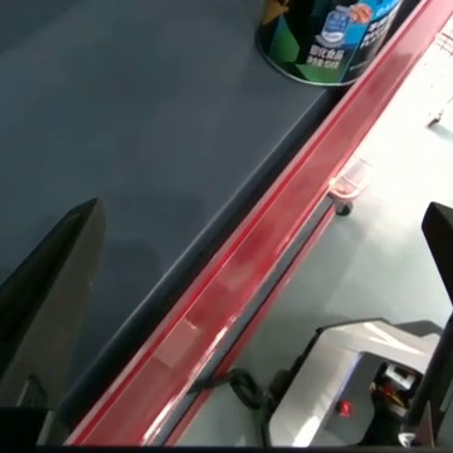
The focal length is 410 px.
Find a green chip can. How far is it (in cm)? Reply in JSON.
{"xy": [321, 35], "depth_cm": 19.5}
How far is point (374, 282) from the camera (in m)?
1.288
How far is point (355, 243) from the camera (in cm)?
133.4
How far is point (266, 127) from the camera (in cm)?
21.1
